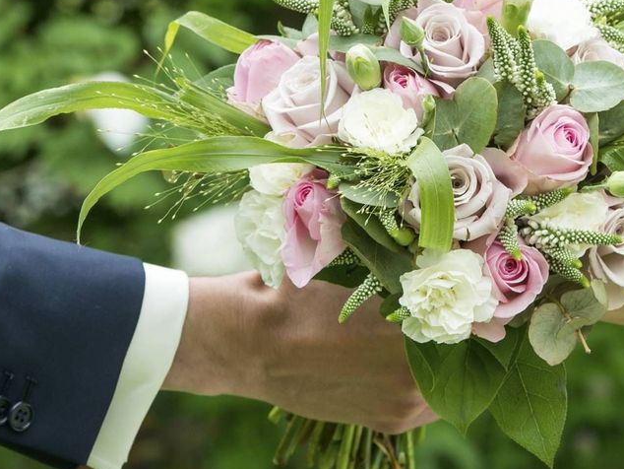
Between the surface at 114,352 and the white carnation-like flower @ 446,296, the one closer to the camera is the white carnation-like flower @ 446,296.
From the lens, the pink rose @ 311,228 is about 76.8 cm away.
In camera coordinates, the surface at 120,292 has a depth of 88.8 cm.
From the camera's viewpoint, the farther of the white shirt cuff @ 143,367 and the long green leaf @ 204,163 is the white shirt cuff.
In this photo, of the surface at 381,131 and the surface at 43,394, the one closer to the camera is the surface at 381,131.
The estimated distance from the pink rose @ 311,228 to the white shirt cuff @ 143,367 is 17.5 cm.
The vector from the surface at 114,352 to the white carnation-like flower @ 446,296 has a length of 21.8 cm.
